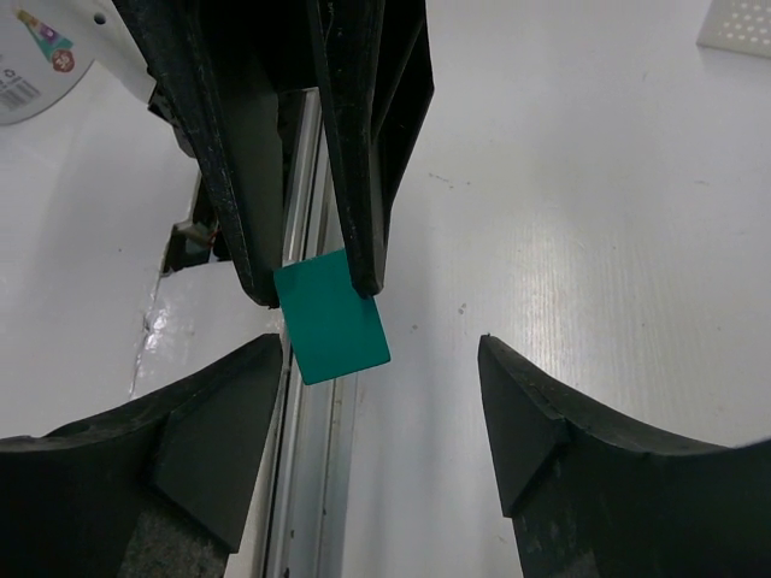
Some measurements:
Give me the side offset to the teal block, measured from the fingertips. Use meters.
0.012 to the left
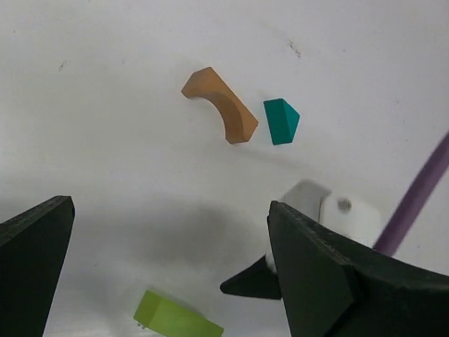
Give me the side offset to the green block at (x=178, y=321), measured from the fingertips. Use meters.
0.003 to the right
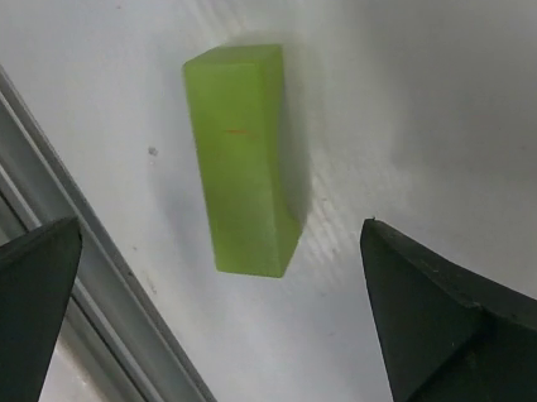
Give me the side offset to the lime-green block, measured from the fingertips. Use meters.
0.008 to the right
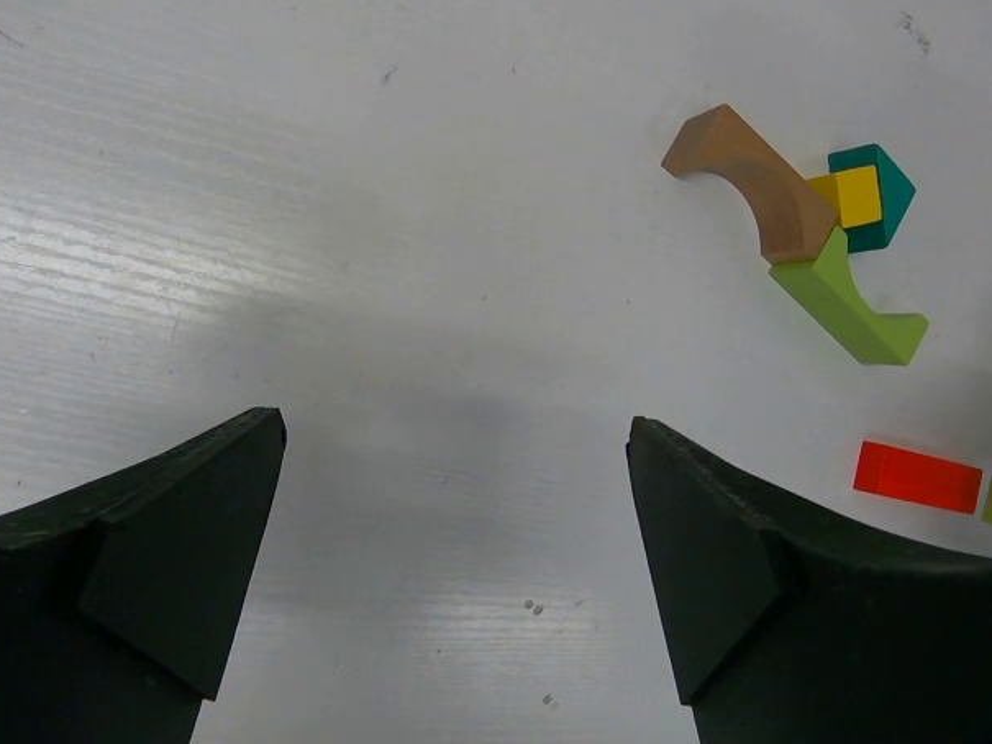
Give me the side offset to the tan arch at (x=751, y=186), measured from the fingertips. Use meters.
0.124 to the right
